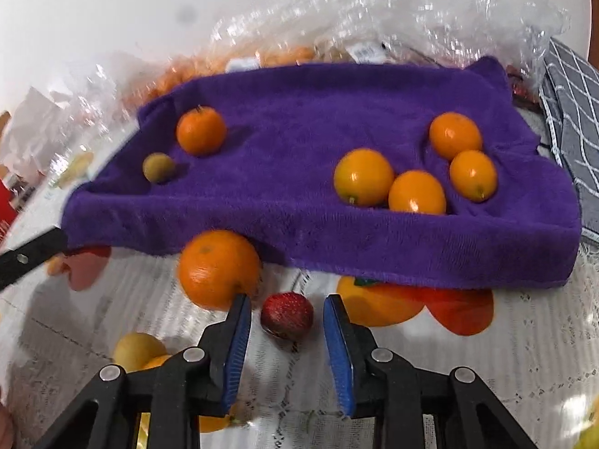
1. With the origin at the small greenish-brown round fruit located at <158, 167> and x increasing to the right in the image, is the red strawberry located at <286, 315>'s x coordinate negative or positive?
positive
2. If this picture were rotated 90 degrees counterclockwise, which of the large orange located at <219, 270> or the mandarin located at <202, 130> would be further left?
the mandarin
3. With only the camera's flash as light, would the red strawberry located at <286, 315> receive more flash light than the small greenish-brown round fruit located at <158, 167>?
yes
4. Sorting by position in the frame with the highest in the image listed first, which of the mandarin located at <202, 130> or the large orange located at <219, 270> comes first?
the mandarin
5. If the rule is 'grab the mandarin located at <202, 130> unless it is farther from the camera than the large orange located at <219, 270>', should the mandarin located at <202, 130> be grabbed?
no
6. If the small greenish-brown round fruit located at <158, 167> gets picked up only if it is not closer to the camera than the red strawberry located at <286, 315>, does the small greenish-brown round fruit located at <158, 167> get picked up?
yes
